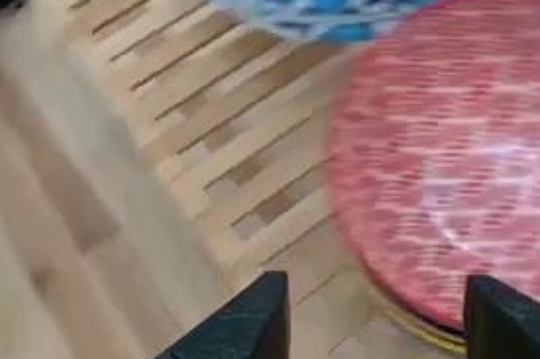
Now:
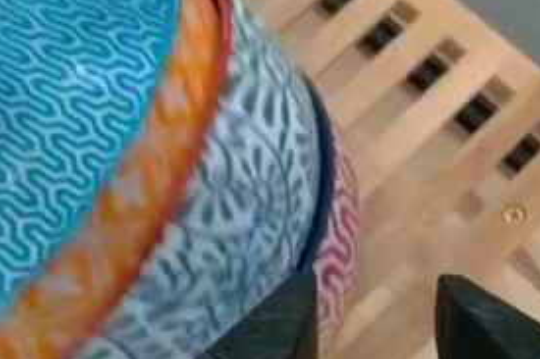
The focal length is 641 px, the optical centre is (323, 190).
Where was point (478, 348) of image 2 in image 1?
on the gripper
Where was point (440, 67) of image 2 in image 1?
out of view
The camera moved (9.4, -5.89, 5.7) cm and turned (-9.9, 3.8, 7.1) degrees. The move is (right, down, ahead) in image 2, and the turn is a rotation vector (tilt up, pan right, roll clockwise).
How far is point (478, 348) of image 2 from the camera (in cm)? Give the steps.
In image 1: it moves with the camera, so can't triangulate
Depth ≈ 8.2 cm
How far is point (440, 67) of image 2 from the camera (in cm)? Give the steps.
In image 1: out of view, so can't triangulate
Depth ≈ 27.7 cm
